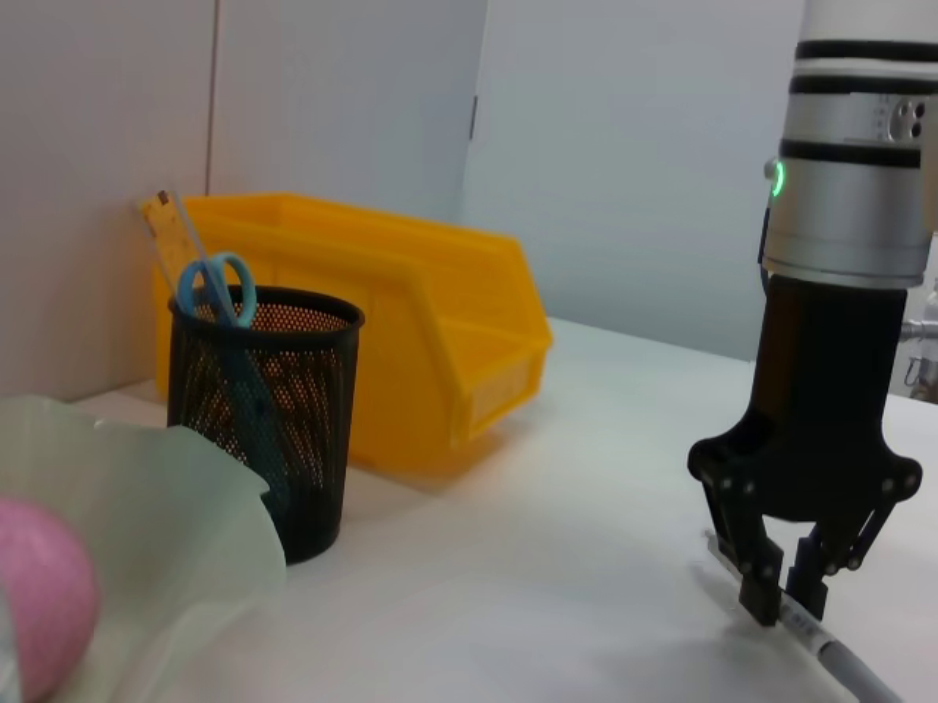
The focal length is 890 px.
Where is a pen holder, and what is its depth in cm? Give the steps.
Position in the image: (266, 388)
Opposite edges: (167, 412), (349, 432)
Span in the image = sqrt((349 - 167)**2 + (432 - 412)**2) = 183 px
Actual span ~ 7.6 cm
Distance = focal length * actual span / span in the image = 890 * 7.6 / 183 = 37.0 cm
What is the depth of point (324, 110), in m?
0.686
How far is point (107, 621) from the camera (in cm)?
32.4
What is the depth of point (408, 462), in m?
0.479
